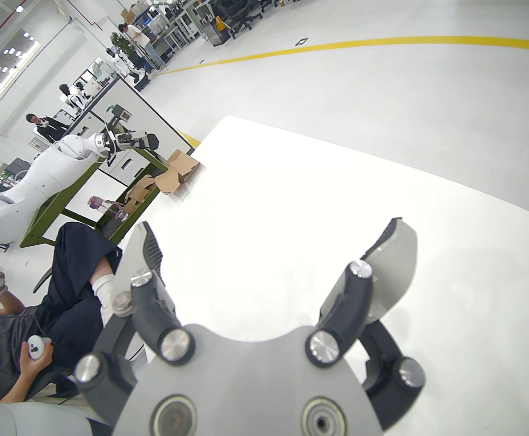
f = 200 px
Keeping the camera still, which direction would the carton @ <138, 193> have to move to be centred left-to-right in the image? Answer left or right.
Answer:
right
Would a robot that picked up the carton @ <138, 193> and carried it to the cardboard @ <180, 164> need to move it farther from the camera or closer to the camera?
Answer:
closer
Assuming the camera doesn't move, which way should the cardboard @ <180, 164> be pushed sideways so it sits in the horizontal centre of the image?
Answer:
right
